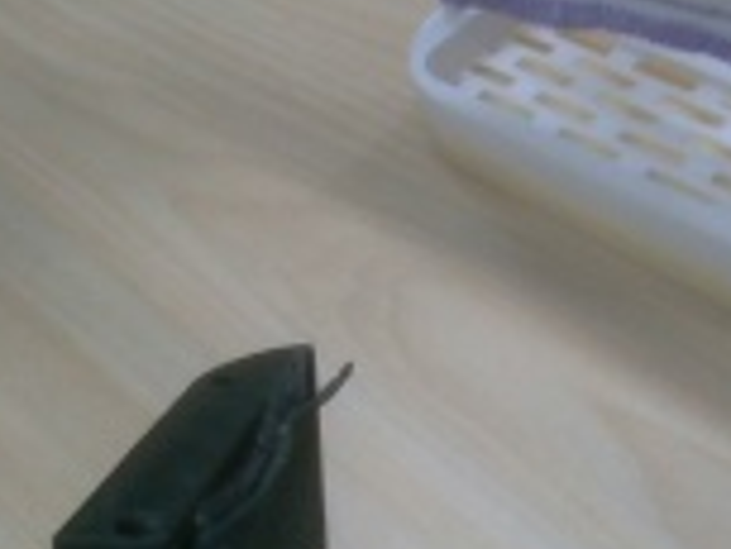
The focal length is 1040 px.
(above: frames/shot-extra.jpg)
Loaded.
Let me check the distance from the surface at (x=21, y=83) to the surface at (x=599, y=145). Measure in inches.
Approx. 8.7 in
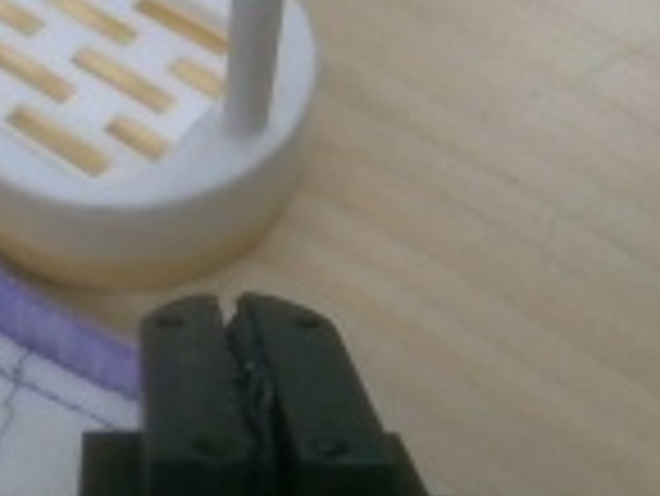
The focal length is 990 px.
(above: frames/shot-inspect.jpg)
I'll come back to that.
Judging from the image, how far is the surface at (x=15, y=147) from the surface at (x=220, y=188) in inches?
Approx. 1.3 in
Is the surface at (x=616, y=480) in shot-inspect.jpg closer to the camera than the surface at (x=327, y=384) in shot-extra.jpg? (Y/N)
Y
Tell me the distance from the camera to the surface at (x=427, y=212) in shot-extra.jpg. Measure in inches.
Approx. 12.0 in
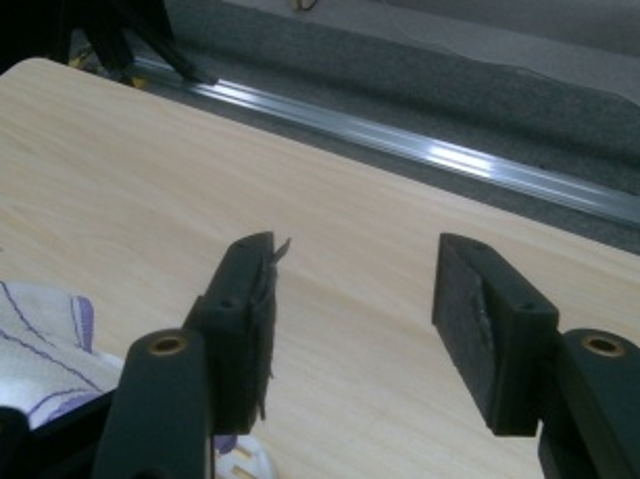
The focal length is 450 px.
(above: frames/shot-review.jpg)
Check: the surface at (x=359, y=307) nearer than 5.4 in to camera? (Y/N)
N
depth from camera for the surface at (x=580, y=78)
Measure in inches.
Approx. 51.9 in
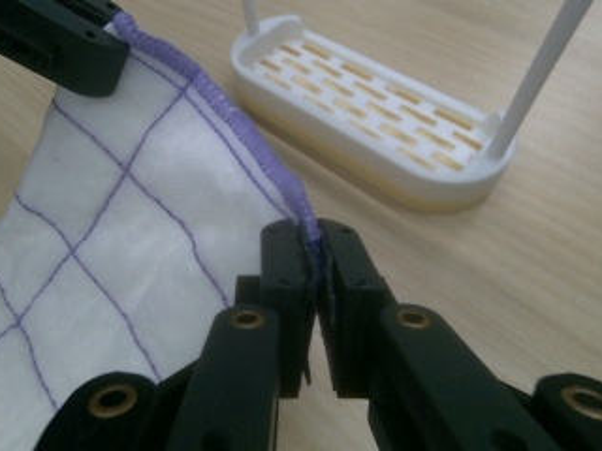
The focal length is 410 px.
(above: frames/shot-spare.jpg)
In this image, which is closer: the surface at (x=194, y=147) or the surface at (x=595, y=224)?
The surface at (x=194, y=147)
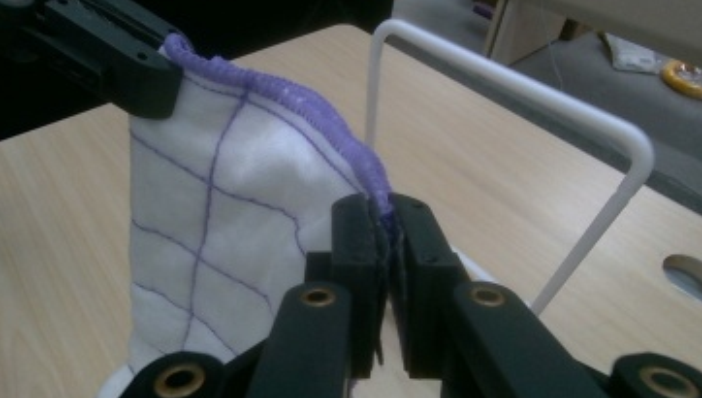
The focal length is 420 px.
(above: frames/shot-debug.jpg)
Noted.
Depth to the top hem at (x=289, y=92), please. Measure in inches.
Approx. 4.8 in
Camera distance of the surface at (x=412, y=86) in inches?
Approx. 21.7 in
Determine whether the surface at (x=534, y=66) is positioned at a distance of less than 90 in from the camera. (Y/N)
Y
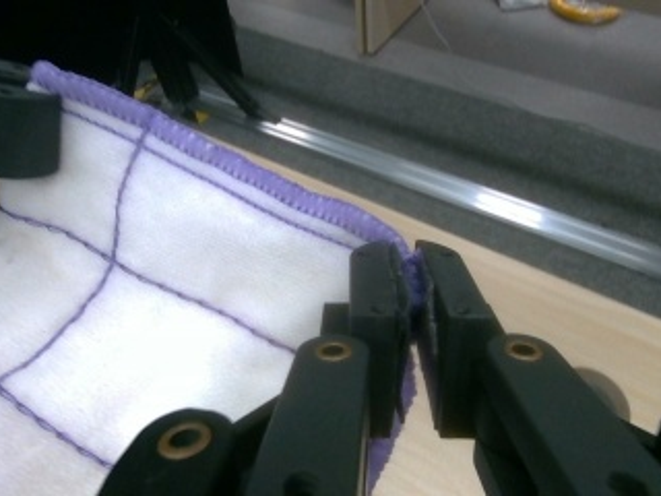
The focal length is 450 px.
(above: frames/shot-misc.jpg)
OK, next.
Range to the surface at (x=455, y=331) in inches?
Approx. 2.9 in
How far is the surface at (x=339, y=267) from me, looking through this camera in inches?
Approx. 4.8 in
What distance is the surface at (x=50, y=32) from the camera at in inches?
Approx. 42.1 in
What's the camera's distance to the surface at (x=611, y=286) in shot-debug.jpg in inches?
Approx. 14.1 in
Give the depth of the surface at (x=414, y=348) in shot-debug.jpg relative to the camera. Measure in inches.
Approx. 3.1 in
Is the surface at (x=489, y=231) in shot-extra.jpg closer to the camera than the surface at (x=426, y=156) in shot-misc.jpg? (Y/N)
Y
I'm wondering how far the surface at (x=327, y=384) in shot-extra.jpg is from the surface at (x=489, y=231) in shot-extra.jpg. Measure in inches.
Approx. 2.5 in
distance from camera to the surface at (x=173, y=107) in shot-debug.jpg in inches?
Approx. 5.4 in
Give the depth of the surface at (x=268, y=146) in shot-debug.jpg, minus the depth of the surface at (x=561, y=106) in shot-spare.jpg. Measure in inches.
-4.5 in
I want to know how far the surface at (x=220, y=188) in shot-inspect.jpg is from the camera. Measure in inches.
Approx. 6.1 in
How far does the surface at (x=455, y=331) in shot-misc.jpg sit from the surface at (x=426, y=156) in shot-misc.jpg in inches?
Approx. 49.9 in
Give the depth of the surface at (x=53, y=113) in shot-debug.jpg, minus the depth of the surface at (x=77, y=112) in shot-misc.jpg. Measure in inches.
38.3 in
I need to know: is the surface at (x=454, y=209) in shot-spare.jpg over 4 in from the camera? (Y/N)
Y
